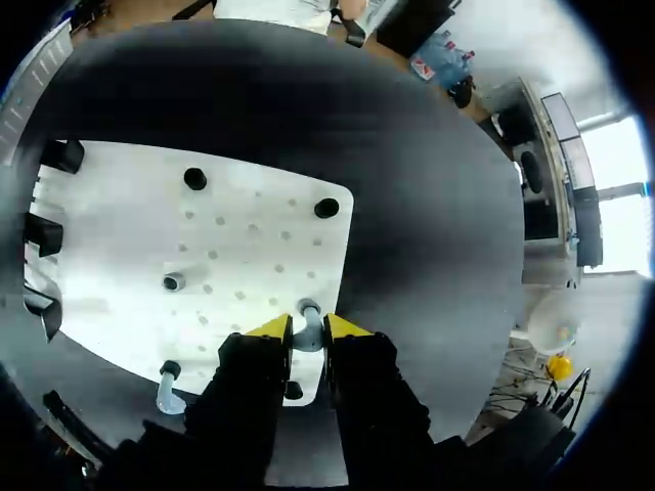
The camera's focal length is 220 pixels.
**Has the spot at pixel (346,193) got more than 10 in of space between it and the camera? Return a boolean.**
False

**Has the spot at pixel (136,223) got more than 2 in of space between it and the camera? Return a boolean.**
True

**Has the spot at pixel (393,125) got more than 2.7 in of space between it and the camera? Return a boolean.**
True

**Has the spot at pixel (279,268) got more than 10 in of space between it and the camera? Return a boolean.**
False

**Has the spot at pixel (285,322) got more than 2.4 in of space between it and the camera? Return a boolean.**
True

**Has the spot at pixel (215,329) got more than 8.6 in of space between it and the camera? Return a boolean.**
False

